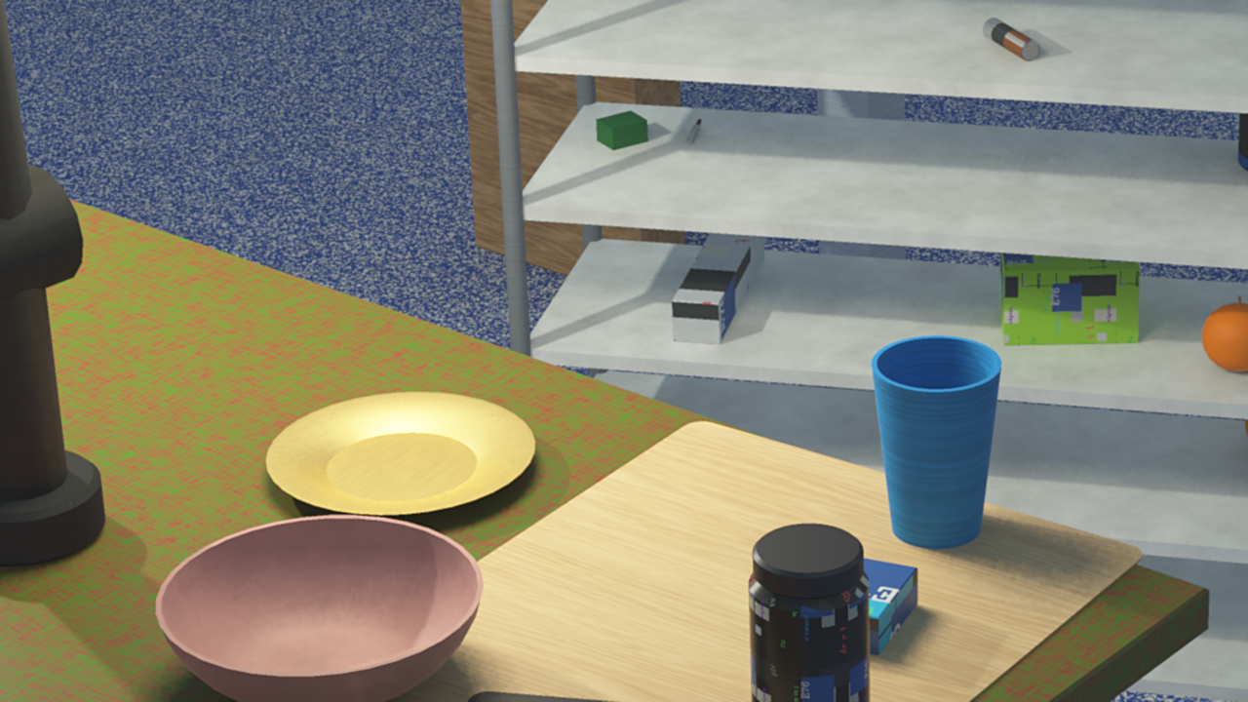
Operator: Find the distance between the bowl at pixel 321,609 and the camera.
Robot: 199cm
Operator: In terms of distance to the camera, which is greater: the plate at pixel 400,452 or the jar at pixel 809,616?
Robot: the plate
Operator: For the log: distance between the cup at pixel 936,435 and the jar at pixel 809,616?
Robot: 27cm
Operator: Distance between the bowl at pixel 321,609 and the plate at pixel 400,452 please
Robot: 21cm
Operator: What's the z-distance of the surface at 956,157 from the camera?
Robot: 318cm
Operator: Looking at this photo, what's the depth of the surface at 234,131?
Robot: 446cm
